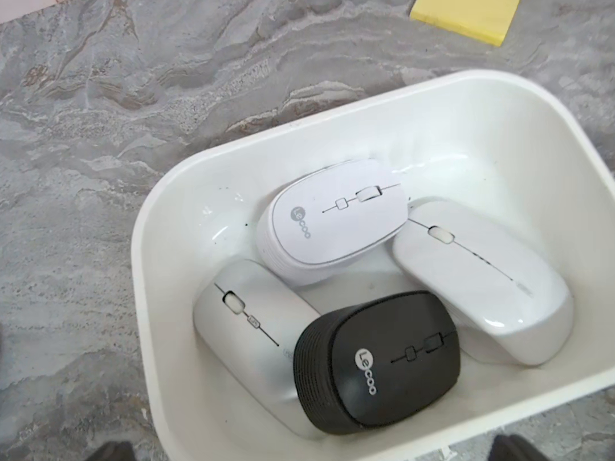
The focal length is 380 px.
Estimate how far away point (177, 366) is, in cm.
20.3
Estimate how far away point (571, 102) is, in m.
0.280
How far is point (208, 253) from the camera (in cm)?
24.5
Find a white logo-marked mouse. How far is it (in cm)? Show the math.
Location: (495, 281)
Edges: (457, 316), (517, 239)
Apparent size = sqrt((517 - 457)**2 + (316 - 239)**2) = 98 px
Real size ~ 5.7 cm
Distance from the camera = focal length * real size / apparent size = 380 * 5.7 / 98 = 22.1 cm
